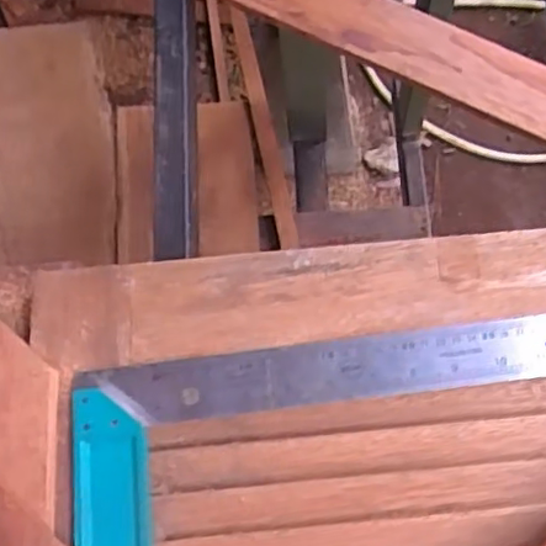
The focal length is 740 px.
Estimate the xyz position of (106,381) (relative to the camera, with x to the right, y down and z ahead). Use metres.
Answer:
(-0.098, 0.064, 0.457)

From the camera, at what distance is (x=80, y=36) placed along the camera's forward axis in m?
1.11

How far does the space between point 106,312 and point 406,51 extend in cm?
33.2

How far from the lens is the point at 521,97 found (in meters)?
0.59

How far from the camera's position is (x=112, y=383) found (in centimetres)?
45.6

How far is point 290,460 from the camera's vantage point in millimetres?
452

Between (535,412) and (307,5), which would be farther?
(307,5)

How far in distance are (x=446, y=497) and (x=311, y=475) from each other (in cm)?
8.1

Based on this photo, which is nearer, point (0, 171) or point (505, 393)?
point (505, 393)

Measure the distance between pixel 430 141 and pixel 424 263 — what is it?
1.39 meters

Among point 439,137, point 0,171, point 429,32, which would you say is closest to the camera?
point 429,32

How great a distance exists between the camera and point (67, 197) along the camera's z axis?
105.4 cm

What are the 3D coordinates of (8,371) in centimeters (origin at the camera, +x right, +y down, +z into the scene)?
(-15.5, 5.8, 45.6)

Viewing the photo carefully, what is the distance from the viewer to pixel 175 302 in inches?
18.58

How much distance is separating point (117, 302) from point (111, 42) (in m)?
1.66

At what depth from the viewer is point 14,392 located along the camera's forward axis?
453 mm

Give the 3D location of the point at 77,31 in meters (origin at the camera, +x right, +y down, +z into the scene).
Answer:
(-0.289, -0.359, 1.118)

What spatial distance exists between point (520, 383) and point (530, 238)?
92 mm

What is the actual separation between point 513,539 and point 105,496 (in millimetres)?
235

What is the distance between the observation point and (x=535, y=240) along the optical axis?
0.46 m

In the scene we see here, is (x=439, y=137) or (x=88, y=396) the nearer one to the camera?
(x=88, y=396)

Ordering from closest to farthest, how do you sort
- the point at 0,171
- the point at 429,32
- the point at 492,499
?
the point at 492,499 → the point at 429,32 → the point at 0,171

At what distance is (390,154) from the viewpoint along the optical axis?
69.88 inches
